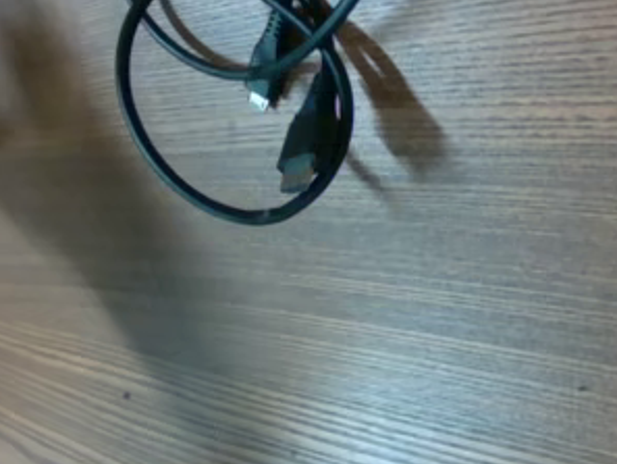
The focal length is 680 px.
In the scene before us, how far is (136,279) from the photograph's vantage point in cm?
39.2

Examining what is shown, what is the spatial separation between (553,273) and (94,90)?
0.257 m

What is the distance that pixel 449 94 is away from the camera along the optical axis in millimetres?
252

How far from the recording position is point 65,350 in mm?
458

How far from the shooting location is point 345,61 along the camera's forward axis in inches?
10.83

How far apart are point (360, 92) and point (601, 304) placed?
123 mm

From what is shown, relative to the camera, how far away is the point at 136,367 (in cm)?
41.4

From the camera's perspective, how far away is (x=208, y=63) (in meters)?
0.309

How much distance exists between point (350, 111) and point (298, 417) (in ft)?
0.541

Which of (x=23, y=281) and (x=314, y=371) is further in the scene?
(x=23, y=281)

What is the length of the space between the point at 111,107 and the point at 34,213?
112mm

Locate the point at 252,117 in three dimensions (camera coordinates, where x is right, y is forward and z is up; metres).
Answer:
(-0.025, 0.311, 0.051)

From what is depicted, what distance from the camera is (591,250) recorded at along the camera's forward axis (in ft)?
0.766

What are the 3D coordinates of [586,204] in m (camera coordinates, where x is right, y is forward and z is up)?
(0.097, 0.231, 0.009)

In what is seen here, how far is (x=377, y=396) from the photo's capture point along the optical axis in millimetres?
307

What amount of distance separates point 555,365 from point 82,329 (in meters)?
0.306

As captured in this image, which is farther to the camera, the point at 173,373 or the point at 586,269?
the point at 173,373

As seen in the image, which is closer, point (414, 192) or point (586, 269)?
point (586, 269)

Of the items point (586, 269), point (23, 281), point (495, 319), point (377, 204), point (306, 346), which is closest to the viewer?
point (586, 269)

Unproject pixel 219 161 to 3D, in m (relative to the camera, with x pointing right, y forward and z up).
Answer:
(-0.042, 0.330, 0.033)

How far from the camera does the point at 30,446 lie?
527mm

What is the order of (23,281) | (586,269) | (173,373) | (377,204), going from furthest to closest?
1. (23,281)
2. (173,373)
3. (377,204)
4. (586,269)

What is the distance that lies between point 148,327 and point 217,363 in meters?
0.054
